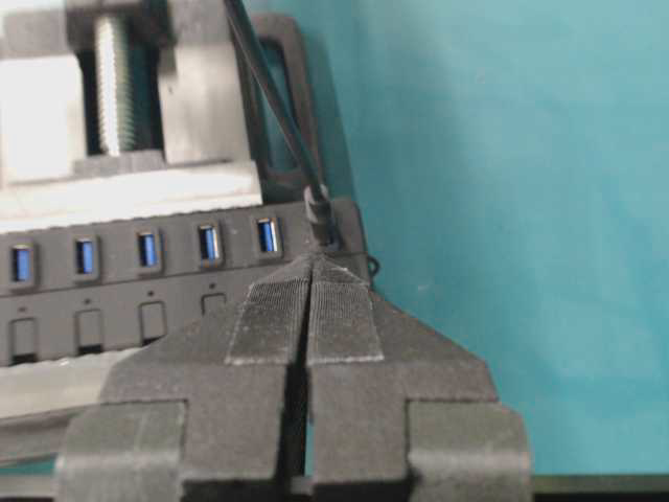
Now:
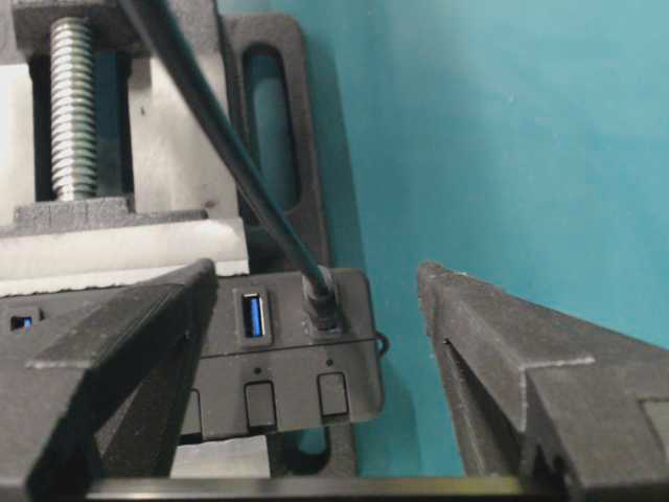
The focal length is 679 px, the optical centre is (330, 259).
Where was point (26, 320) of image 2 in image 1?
[86, 244]
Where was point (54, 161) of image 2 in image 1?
[101, 126]
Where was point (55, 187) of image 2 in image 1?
[102, 145]
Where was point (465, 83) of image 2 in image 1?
[438, 64]
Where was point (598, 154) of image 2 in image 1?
[554, 119]
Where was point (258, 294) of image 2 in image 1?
[270, 220]
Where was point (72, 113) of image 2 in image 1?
[115, 90]
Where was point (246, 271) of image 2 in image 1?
[259, 202]
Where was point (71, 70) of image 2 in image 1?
[113, 58]
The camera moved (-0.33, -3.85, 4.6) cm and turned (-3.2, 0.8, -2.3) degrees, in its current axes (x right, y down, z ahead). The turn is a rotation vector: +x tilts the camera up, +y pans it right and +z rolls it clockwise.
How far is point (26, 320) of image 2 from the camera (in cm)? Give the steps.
Same point in image 1: (86, 244)
Lens distortion: small
Without the rotation = (86, 244) rotated by (3.2, -0.8, 2.3) degrees = (76, 196)
Shift in y = 196 - 320 = -124 px
Pixels from centre = 196 - 259 = -63 px
Depth = (focal length * move down - pixels from centre * move ahead) / shift = (679 * (-3.85) - (-63) * 4.6) / (-124) = (-2614.15 - (-289.8)) / (-124) = -2324.35 / (-124) = 18.7 cm
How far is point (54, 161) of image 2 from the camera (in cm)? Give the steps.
Same point in image 1: (101, 126)
Lens distortion: small
Without the rotation = (101, 126) rotated by (3.2, -0.8, 2.3) degrees = (94, 76)
Shift in y = 76 - 161 = -85 px
Pixels from centre = 76 - 259 = -183 px
Depth = (focal length * move down - pixels from centre * move ahead) / shift = (679 * (-3.85) - (-183) * 4.6) / (-85) = (-2614.15 - (-841.8)) / (-85) = -1772.35 / (-85) = 20.9 cm
